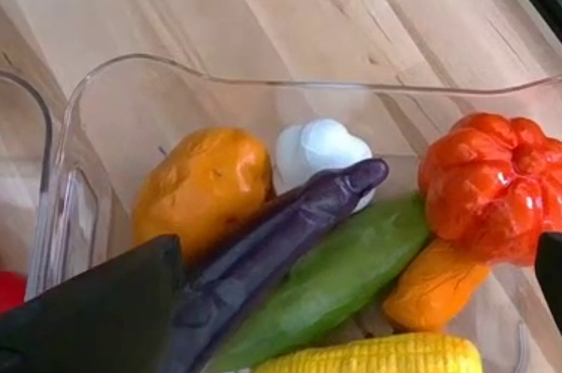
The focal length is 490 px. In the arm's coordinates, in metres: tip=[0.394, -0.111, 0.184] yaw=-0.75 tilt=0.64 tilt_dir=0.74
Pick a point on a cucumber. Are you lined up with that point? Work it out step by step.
Cucumber: at (338, 276)
Spot straight below the gripper: (324, 288)
Offset right in the picture ≈ 0.007 m
Offset up in the picture ≈ 0.005 m
Picture right, in the arm's axes = (cos(yaw), sin(yaw)) = (cos(-0.75), sin(-0.75)) = (0.732, -0.682)
Picture up, in the arm's axes = (-sin(yaw), cos(yaw)) = (0.682, 0.732)
Move = offset right · picture right + offset up · picture up = 0.007 · (0.732, -0.682) + 0.005 · (0.682, 0.732) = (0.009, -0.001) m
Target = tip + move = (0.394, -0.111) + (0.009, -0.001) = (0.403, -0.112) m
Length of the move = √(0.009² + (-0.001)²) = 0.009 m
Lined up (within 0.02 m)? 0.009 < 0.02, so yes
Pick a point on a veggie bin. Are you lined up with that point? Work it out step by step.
Veggie bin: at (145, 100)
Spot straight below the gripper: (324, 288)
Offset right in the picture ≈ -0.114 m
Offset up in the picture ≈ 0.119 m
Picture right, in the arm's axes = (cos(yaw), sin(yaw)) = (cos(-0.75), sin(-0.75)) = (0.732, -0.682)
Picture up, in the arm's axes = (-sin(yaw), cos(yaw)) = (0.682, 0.732)
Move = offset right · picture right + offset up · picture up = -0.114 · (0.732, -0.682) + 0.119 · (0.682, 0.732) = (-0.002, 0.165) m
Target = tip + move = (0.394, -0.111) + (-0.002, 0.165) = (0.392, 0.054) m
Length of the move = √((-0.002)² + 0.165²) = 0.165 m
Lined up (within 0.02 m)? 0.165 ≥ 0.02, so no
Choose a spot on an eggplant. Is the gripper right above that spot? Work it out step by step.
Eggplant: at (229, 284)
Spot straight below the gripper: (324, 288)
Offset right in the picture ≈ -0.045 m
Offset up in the picture ≈ -0.001 m
Picture right, in the arm's axes = (cos(yaw), sin(yaw)) = (cos(-0.75), sin(-0.75)) = (0.732, -0.682)
Picture up, in the arm's axes = (-sin(yaw), cos(yaw)) = (0.682, 0.732)
Move = offset right · picture right + offset up · picture up = -0.045 · (0.732, -0.682) + (-0.001) · (0.682, 0.732) = (-0.034, 0.030) m
Target = tip + move = (0.394, -0.111) + (-0.034, 0.030) = (0.360, -0.081) m
Length of the move = √((-0.034)² + 0.030²) = 0.045 m
Lined up (within 0.02 m)? 0.045 ≥ 0.02, so no
